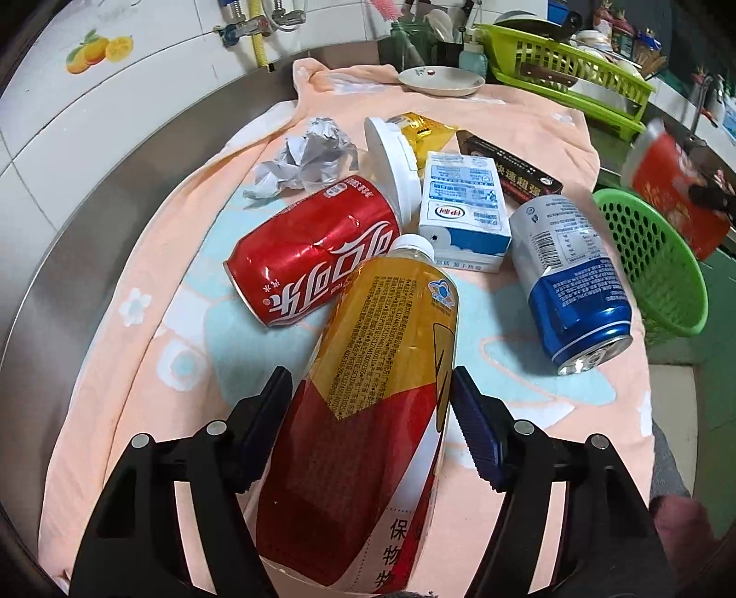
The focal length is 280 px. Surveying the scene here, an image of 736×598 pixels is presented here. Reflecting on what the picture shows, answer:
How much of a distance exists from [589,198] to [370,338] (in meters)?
0.329

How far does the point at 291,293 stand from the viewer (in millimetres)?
157

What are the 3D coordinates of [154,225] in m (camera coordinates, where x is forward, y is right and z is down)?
(0.237, -0.237, -0.080)

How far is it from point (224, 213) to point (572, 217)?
335 mm

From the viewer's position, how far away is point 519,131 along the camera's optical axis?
335mm

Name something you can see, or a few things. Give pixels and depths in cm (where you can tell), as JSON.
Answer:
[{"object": "green dish rack", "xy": [595, 106]}, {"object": "milk carton", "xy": [465, 209], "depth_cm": 18.7}, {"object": "red cola can", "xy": [313, 251], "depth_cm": 15.7}, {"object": "green basket", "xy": [653, 258]}, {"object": "white plate", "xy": [442, 81], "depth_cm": 47.9}, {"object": "peach towel", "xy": [483, 120], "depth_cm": 36.0}]

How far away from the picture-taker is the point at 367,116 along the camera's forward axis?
0.390m

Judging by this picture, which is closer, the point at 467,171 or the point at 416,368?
the point at 416,368

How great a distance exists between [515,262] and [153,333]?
0.303 metres

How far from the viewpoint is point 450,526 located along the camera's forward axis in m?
0.115

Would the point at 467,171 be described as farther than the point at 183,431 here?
Yes

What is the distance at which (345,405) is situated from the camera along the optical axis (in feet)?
0.295

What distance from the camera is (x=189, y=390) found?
0.173 metres

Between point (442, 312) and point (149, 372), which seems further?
point (149, 372)

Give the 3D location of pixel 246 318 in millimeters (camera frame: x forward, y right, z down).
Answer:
(204, -96, 16)

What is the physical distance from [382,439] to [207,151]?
0.417m

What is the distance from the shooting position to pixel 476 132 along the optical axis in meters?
0.335

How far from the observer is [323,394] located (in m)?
0.094
